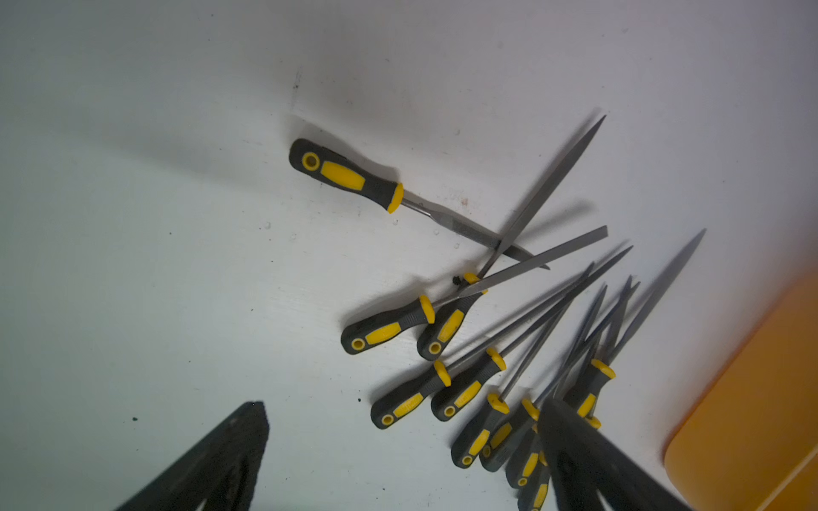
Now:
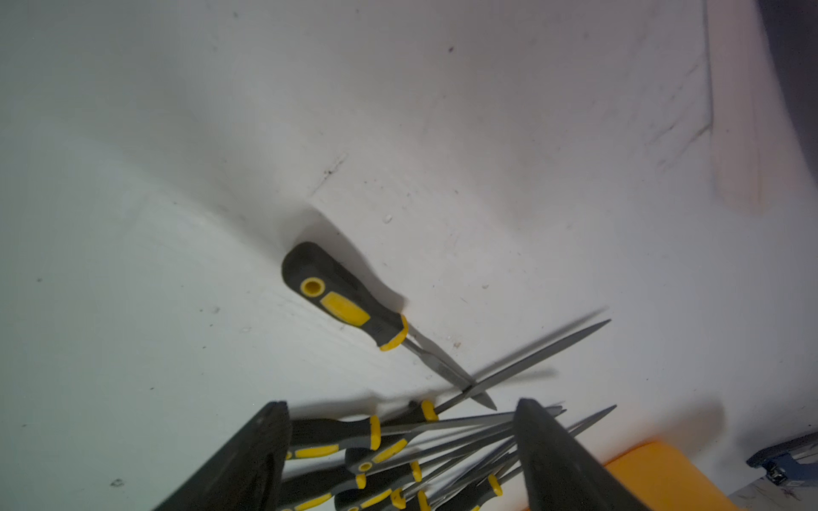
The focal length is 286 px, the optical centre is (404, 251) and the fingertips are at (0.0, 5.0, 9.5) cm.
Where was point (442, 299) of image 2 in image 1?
[427, 159]
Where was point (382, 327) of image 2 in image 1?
[380, 188]
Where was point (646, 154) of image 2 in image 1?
out of view
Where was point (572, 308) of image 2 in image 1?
[558, 124]
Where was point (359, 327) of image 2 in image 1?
[361, 193]
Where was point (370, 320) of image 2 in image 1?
[366, 182]
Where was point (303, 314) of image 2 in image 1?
[324, 209]
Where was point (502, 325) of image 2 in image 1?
[496, 166]
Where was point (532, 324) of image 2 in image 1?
[526, 154]
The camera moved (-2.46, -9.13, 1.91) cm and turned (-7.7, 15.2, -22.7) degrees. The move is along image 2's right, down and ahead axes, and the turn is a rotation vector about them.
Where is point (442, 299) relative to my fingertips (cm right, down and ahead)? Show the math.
Match in image 1: (427, 159)
Lens distortion: small
Without the rotation = (427, 159) rotated by (7.7, -15.2, 22.7) degrees = (395, 118)
Disparity in y = 118 - 299 = -181 px
Pixels from centre = 118 - 251 = -133 px
Depth = (focal length * move down - pixels from centre * move ahead) / disparity = (286 * (-9.13) - (-133) * 1.91) / (-181) = (-2611.18 - (-254.03)) / (-181) = -2357.15 / (-181) = 13.0 cm
Right of the camera = (x - centre x) * depth / focal length = (442 - 404) * 13.0 / 286 = 1.7 cm
Down from the camera = (y - centre y) * depth / focal length = (299 - 251) * 13.0 / 286 = 2.2 cm
From the fingertips = (right, down, depth) - fingertips = (1.7, 2.2, 13.0) - (0.0, 5.0, 9.5) = (1.7, -2.8, 3.5) cm
If I closed now, would that point be between the fingertips? no
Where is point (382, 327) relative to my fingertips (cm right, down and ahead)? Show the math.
Match in image 1: (380, 188)
Lens distortion: small
Without the rotation = (380, 188) rotated by (7.7, -15.2, 22.7) degrees = (337, 122)
Disparity in y = 122 - 327 = -205 px
Pixels from centre = 122 - 251 = -129 px
Depth = (focal length * move down - pixels from centre * move ahead) / disparity = (286 * (-9.13) - (-129) * 1.91) / (-205) = (-2611.18 - (-246.39)) / (-205) = -2364.79 / (-205) = 11.5 cm
Right of the camera ~ -0.9 cm
Down from the camera ~ 2.8 cm
From the fingertips = (right, down, depth) - fingertips = (-0.9, 2.8, 11.5) - (0.0, 5.0, 9.5) = (-0.9, -2.2, 2.0) cm
If I closed now, would that point be between the fingertips? no
